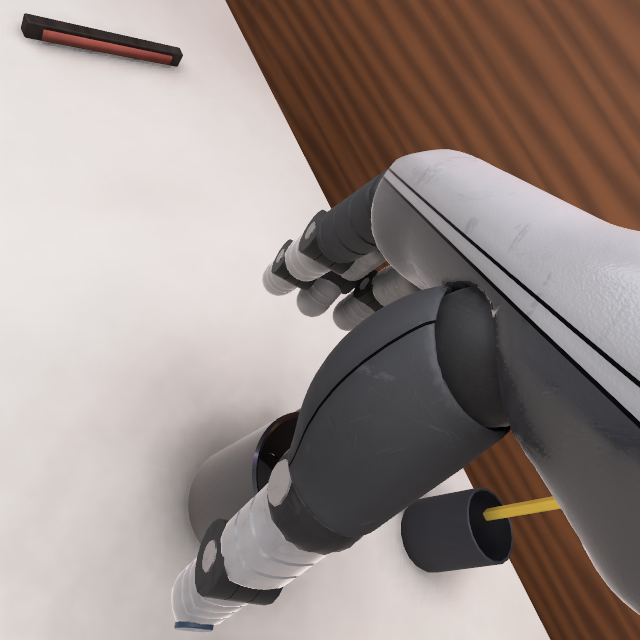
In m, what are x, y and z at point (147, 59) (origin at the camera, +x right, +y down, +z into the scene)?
(-0.186, -0.281, 0.534)

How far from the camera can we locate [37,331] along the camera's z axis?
0.353 metres

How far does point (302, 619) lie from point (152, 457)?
0.560 ft

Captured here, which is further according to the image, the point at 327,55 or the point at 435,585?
the point at 327,55

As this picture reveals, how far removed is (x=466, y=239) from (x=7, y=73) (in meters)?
0.478

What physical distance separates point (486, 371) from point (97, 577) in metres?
0.315

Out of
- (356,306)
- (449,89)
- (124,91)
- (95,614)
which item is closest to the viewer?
(356,306)

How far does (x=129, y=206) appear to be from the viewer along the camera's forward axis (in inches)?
17.56

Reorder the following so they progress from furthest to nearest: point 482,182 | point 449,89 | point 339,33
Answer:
point 339,33, point 449,89, point 482,182

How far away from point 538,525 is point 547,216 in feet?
2.456

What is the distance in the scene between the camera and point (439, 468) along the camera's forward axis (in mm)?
111

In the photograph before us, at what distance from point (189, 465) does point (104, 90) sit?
37.0cm

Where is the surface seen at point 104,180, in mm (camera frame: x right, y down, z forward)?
(-192, -124, 441)

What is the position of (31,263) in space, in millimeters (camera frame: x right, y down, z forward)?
(-216, -42, 370)

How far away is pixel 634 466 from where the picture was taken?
70 millimetres

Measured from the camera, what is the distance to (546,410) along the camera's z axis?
8.3 centimetres

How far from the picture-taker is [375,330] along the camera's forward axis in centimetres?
11.2

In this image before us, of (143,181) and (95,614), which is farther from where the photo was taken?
(143,181)

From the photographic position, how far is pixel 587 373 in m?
0.079

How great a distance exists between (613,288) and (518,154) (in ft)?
2.070

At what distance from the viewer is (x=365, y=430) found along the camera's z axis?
110 mm

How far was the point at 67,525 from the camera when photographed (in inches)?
12.37

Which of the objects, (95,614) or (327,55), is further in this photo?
(327,55)
